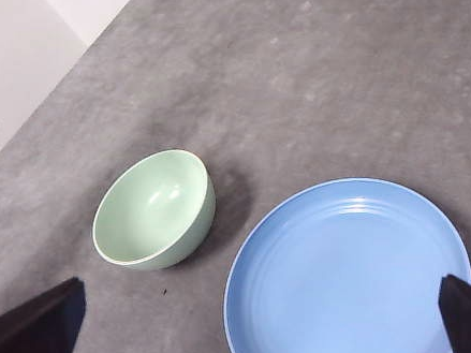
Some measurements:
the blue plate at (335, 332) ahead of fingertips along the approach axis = 20.8 centimetres
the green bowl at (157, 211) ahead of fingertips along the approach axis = 39.9 centimetres
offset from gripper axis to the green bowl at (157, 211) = left: 12.0 centimetres / down: 16.8 centimetres
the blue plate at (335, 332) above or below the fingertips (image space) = below
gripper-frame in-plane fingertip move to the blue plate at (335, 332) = right: 5.8 centimetres / down: 18.2 centimetres
